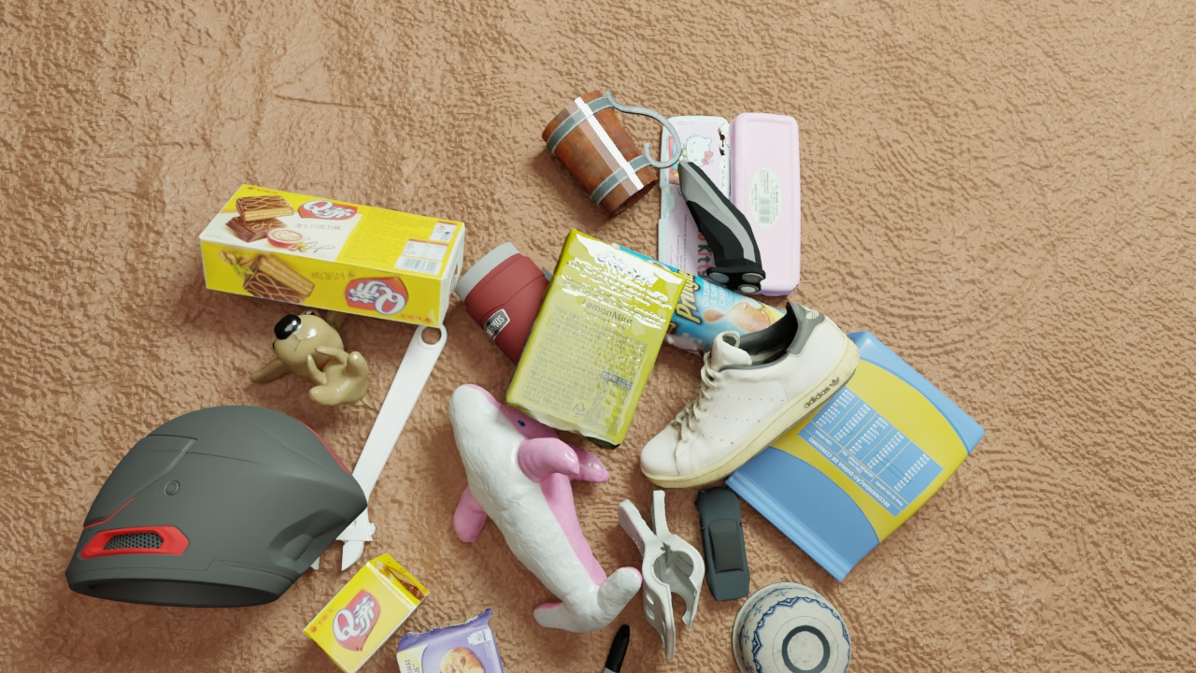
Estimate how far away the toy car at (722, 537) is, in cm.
86.6
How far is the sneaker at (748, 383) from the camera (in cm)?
82.0
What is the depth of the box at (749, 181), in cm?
92.4
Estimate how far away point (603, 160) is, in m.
0.862
